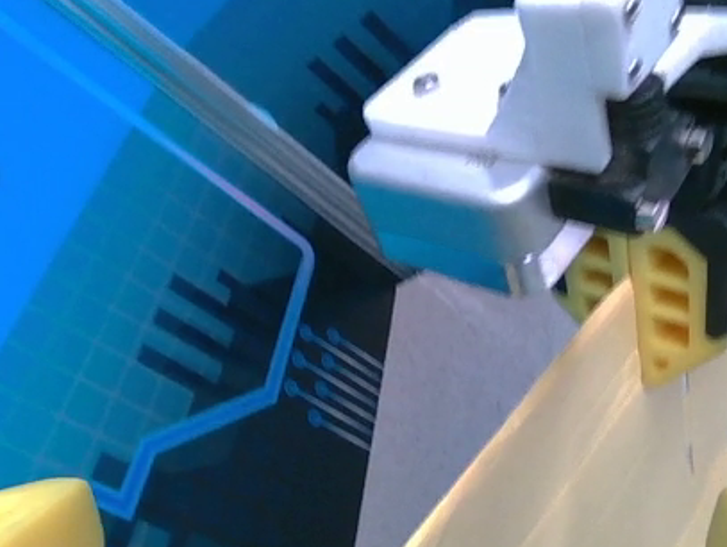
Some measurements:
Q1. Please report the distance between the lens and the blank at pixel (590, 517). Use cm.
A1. 18.7 centimetres

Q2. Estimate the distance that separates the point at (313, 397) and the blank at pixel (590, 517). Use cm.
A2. 61.1 centimetres

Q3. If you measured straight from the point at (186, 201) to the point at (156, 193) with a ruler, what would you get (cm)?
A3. 3.5 centimetres

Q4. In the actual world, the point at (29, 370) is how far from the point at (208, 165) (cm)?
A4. 31.3 centimetres

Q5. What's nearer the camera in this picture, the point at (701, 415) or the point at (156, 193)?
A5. the point at (701, 415)

